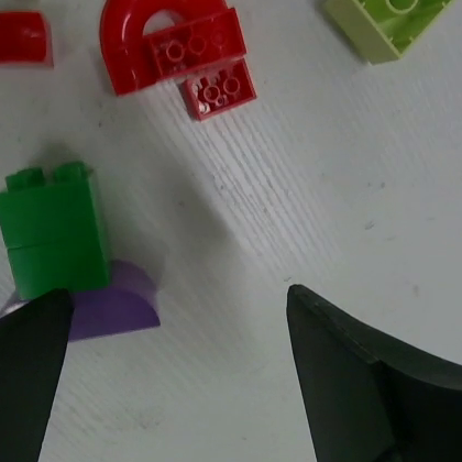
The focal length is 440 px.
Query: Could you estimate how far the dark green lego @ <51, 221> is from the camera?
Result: ~145mm
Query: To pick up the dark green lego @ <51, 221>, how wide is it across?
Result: ~33mm
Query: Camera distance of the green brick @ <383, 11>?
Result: ~153mm
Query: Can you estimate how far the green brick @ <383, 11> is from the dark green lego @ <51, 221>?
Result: ~138mm
